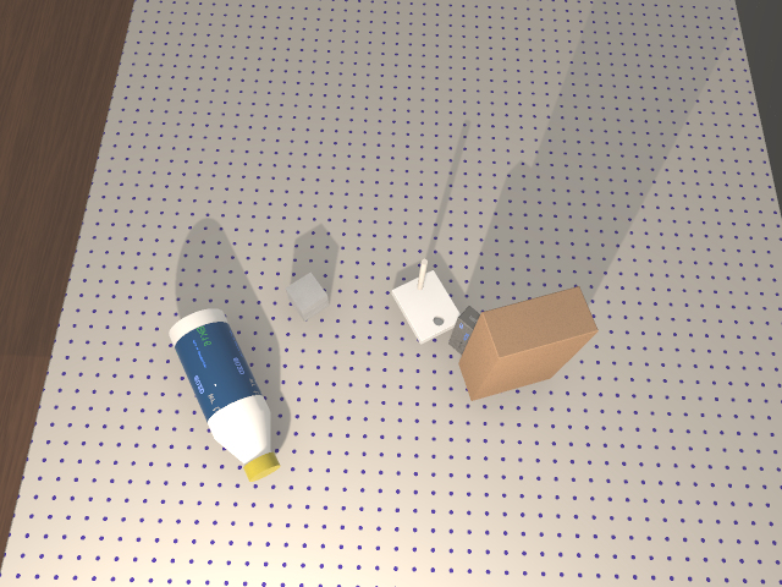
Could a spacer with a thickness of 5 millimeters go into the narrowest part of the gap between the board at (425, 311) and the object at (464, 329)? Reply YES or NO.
YES
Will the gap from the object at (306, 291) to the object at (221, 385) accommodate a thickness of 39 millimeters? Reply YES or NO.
YES
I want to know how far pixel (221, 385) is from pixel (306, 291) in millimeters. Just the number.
124
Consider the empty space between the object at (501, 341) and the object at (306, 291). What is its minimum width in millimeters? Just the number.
144
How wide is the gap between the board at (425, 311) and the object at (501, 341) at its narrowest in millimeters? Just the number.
35
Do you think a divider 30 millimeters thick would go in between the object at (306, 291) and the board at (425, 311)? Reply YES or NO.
YES
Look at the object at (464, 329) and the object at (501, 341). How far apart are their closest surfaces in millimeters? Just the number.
5
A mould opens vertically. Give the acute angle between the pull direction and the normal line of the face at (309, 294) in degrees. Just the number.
0
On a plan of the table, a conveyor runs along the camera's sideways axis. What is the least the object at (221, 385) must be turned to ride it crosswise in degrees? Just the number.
32
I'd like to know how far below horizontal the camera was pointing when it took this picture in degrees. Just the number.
68
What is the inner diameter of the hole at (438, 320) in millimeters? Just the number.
11
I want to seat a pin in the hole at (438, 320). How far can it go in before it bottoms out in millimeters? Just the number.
11
